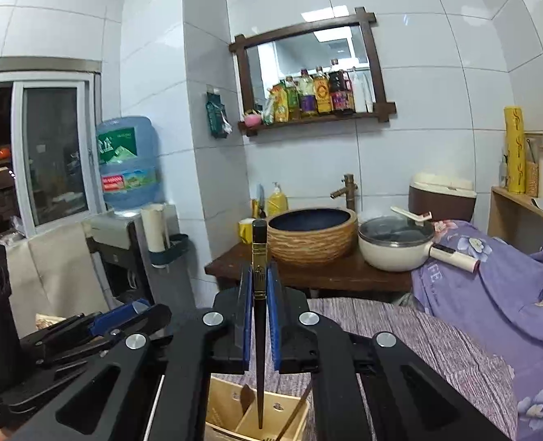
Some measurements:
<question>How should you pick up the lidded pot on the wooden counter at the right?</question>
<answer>Level, by its handle, supporting its weight</answer>
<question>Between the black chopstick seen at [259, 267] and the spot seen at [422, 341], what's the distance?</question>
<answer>Roughly 53.6 cm.</answer>
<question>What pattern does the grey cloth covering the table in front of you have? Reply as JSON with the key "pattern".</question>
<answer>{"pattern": "striped"}</answer>
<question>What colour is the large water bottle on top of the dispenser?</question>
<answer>Translucent blue</answer>
